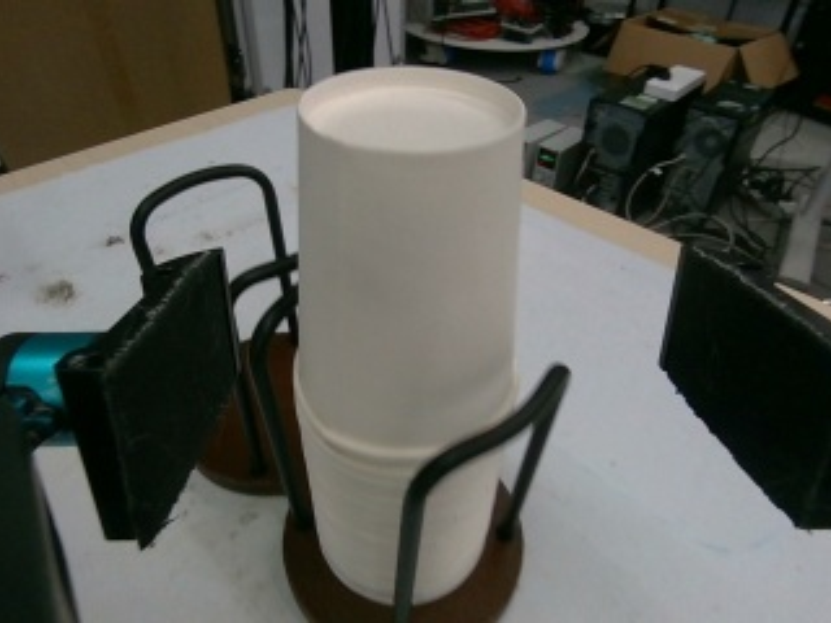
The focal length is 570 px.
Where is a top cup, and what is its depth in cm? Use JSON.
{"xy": [411, 234], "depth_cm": 12.4}
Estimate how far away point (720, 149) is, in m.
1.54
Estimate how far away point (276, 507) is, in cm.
27.2
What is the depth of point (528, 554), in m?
0.26
